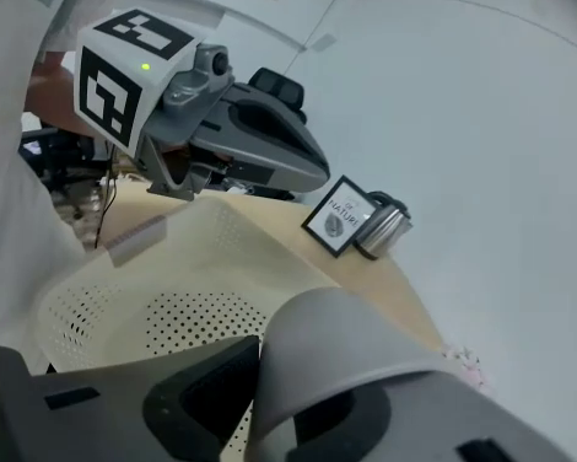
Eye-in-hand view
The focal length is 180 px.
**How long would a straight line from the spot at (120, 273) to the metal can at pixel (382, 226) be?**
71.6 centimeters.

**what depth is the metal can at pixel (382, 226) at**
64.0 centimeters.

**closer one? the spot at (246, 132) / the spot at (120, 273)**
The spot at (246, 132).

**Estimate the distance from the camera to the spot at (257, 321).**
30.3 centimeters.

